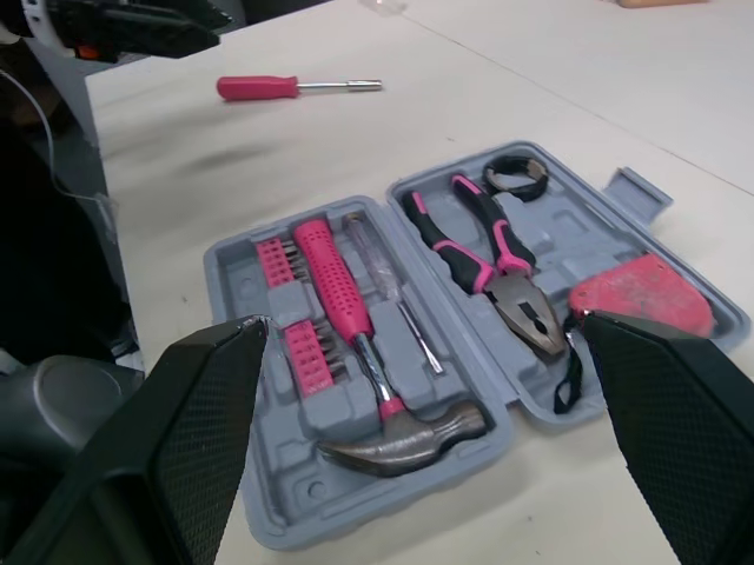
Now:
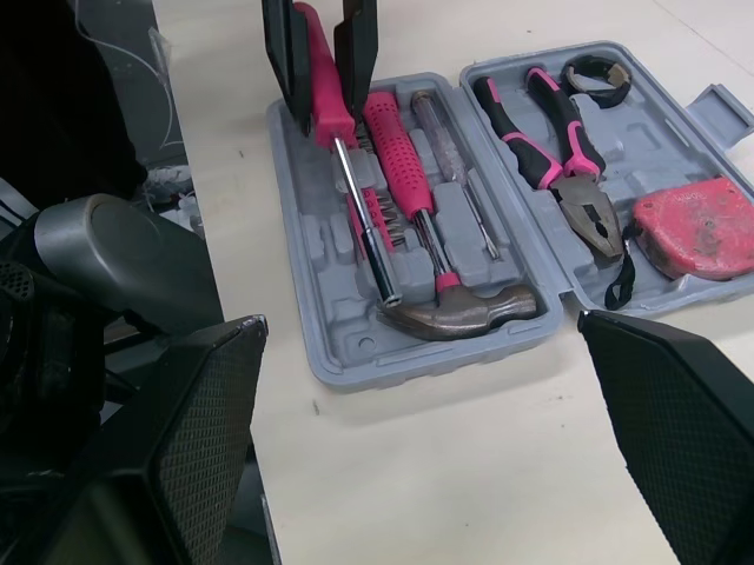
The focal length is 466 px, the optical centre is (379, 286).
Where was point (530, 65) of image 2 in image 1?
[452, 173]
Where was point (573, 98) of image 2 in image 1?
[495, 198]
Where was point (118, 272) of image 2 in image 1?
[71, 434]
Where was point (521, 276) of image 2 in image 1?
[466, 388]
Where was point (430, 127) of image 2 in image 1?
[362, 248]
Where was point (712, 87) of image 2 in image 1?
[619, 171]
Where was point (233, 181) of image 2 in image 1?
[176, 329]
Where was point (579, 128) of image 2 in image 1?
[504, 227]
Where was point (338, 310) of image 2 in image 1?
[283, 456]
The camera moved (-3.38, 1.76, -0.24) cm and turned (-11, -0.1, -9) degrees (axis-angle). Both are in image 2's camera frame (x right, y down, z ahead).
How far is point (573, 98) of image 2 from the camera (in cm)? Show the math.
In image 1: (495, 198)
Lens distortion: small
Without the rotation = (495, 198) rotated by (11, 0.1, 9) degrees = (522, 122)
Shift in x = 522 - 573 = -51 px
Pixels from centre = 522 - 379 = 143 px
Depth = (focal length × move right - pixels from centre × move ahead) / shift = (466 × (-3.38) - 143 × (-0.24)) / (-51) = (-1575.08 - (-34.32)) / (-51) = -1540.76 / (-51) = 30.2 cm
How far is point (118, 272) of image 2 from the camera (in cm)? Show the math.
In image 1: (71, 434)
Lens distortion: small
Without the rotation = (71, 434) rotated by (11, 0.1, 9) degrees = (70, 293)
Shift in x = 70 - 118 = -48 px
Pixels from centre = 70 - 379 = -309 px
Depth = (focal length × move right - pixels from centre × move ahead) / shift = (466 × (-3.38) - (-309) × (-0.24)) / (-48) = (-1575.08 - 74.16) / (-48) = -1649.24 / (-48) = 34.4 cm
